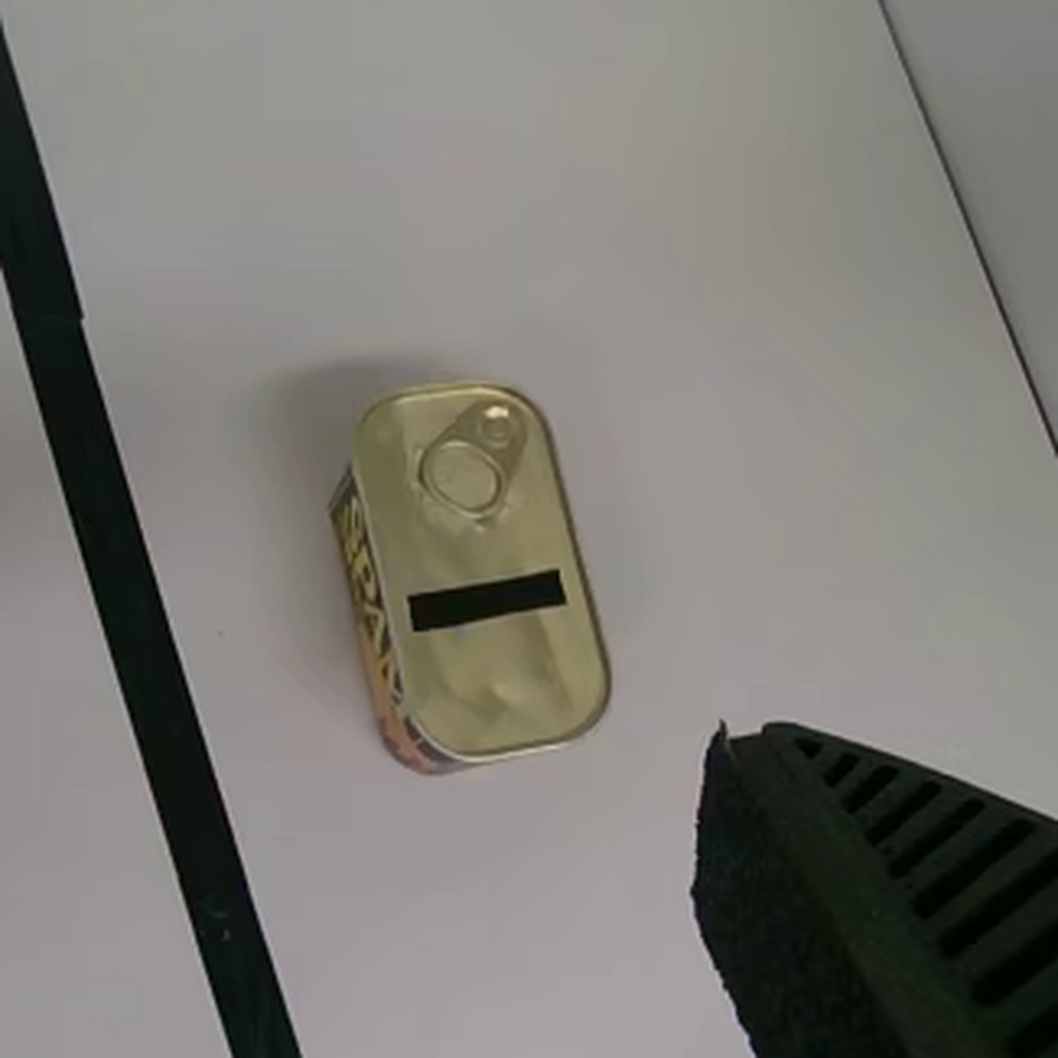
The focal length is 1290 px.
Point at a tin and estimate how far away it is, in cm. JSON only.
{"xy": [450, 512], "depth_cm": 33.7}
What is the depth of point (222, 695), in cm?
36.3
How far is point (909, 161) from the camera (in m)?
0.439
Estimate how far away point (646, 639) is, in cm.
38.9
